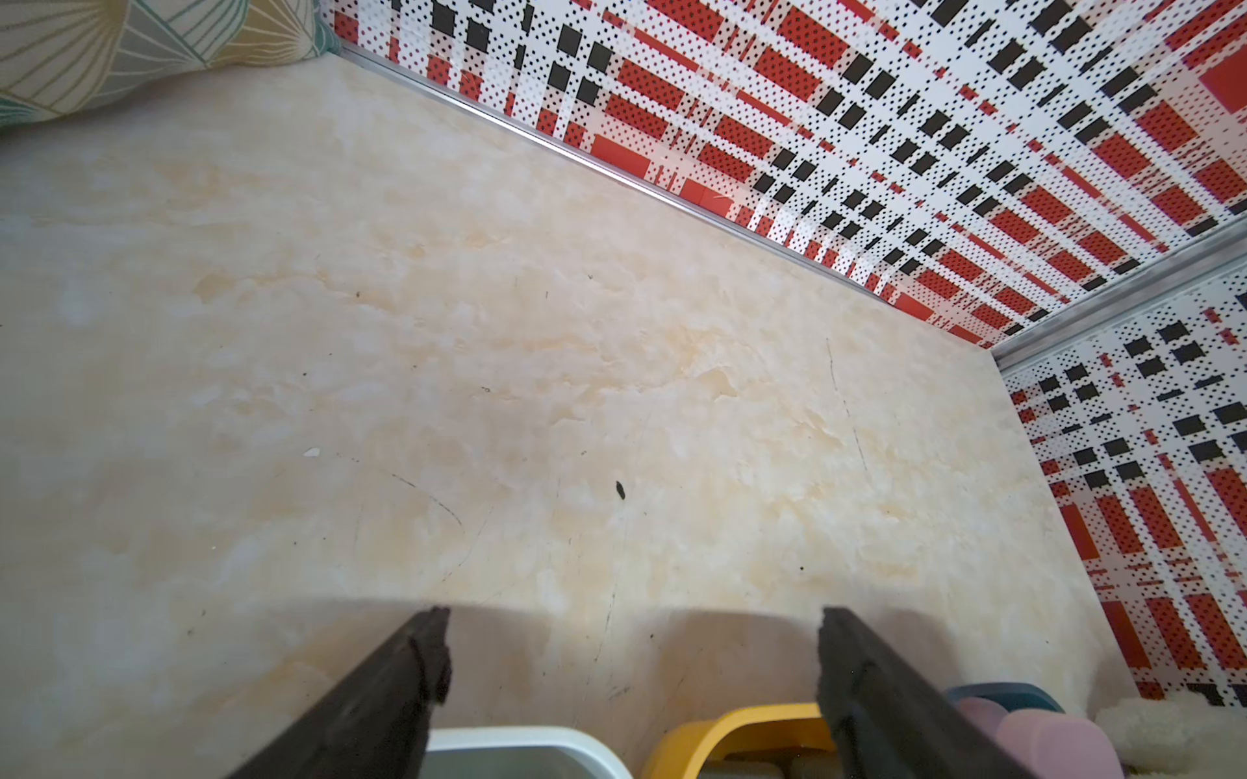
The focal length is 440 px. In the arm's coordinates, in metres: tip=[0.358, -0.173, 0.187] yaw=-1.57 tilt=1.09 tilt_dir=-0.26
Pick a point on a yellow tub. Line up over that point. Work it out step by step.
Yellow tub: pixel (712, 739)
Spot straight below the gripper: (483, 660)
Gap right in the picture ~ 0.094 m
Gap up in the picture ~ -0.030 m
Picture right, in the arm's axes = (cos(yaw), sin(yaw)) = (cos(-1.57), sin(-1.57)) = (0.001, -1.000)
Picture up, in the arm's axes = (-sin(yaw), cos(yaw)) = (1.000, 0.001)
Move = gap right * picture right + gap up * picture up = 0.094 * (0.001, -1.000) + (-0.030) * (1.000, 0.001) = (-0.030, -0.094) m
Target = tip + move = (0.358, -0.173) + (-0.030, -0.094) = (0.328, -0.267) m
Length of the move = sqrt((-0.030)**2 + (-0.094)**2) = 0.099 m
Lined up before moving (within 0.02 m)? 0.099 >= 0.02, so no
